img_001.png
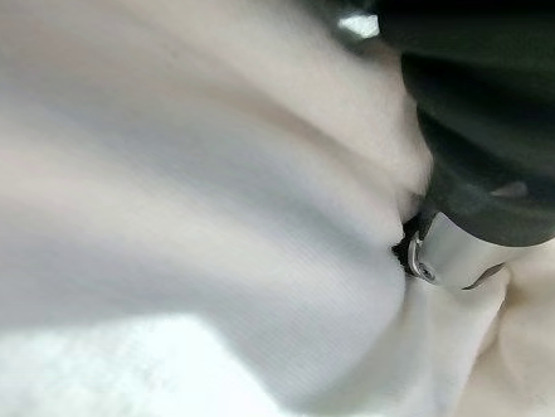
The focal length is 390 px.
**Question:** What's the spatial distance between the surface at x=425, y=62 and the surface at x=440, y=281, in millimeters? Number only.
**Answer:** 54

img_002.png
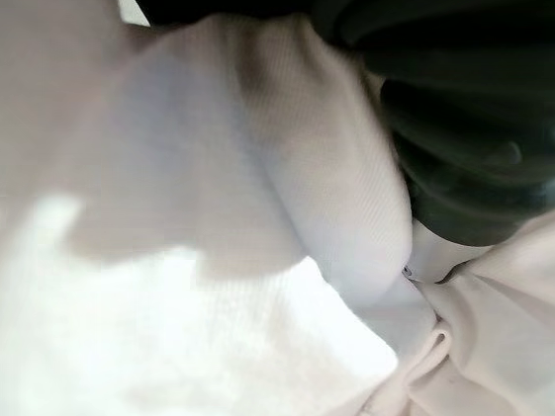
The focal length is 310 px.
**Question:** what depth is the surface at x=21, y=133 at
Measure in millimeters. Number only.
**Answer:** 76

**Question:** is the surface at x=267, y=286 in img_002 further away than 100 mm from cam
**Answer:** No

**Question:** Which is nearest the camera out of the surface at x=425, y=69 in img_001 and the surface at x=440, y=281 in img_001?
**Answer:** surface at x=425, y=69 in img_001

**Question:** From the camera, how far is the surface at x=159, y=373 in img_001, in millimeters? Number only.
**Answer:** 79

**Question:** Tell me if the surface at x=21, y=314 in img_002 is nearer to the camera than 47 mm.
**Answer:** No

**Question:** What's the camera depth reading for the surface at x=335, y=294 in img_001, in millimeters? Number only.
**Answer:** 79

